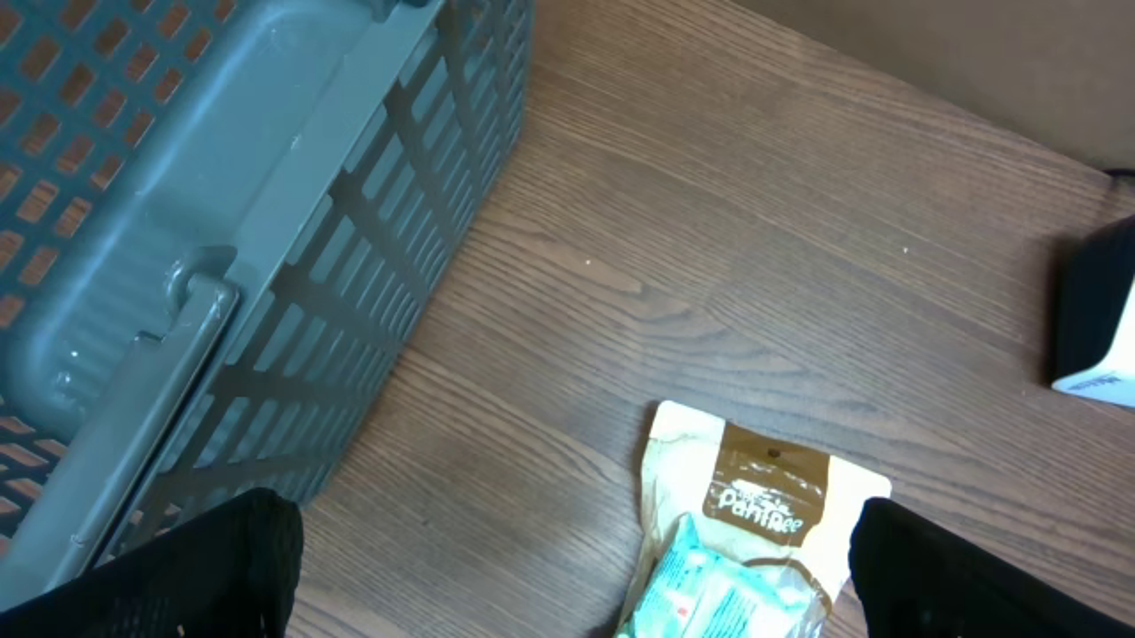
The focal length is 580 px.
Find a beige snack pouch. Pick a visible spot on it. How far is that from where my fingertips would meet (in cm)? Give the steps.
Where the fingertips would meet: pixel (563, 524), depth ~ 9.5 cm
Beige snack pouch: pixel (767, 497), depth ~ 35.5 cm
Forward = object depth - fingertip depth = 35.5 - 9.5 = 26.0 cm
Right of the fingertips ~ 12.3 cm
Down from the fingertips ~ 7.5 cm
Straight-line distance = sqrt(forward**2 + right**2 + down**2) = sqrt(26.0**2 + 12.3**2 + 7.5**2) = 29.7 cm
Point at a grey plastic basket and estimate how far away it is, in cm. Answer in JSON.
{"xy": [258, 142], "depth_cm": 42.7}
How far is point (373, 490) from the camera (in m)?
0.392
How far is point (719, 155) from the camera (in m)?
0.446
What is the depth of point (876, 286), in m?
0.425
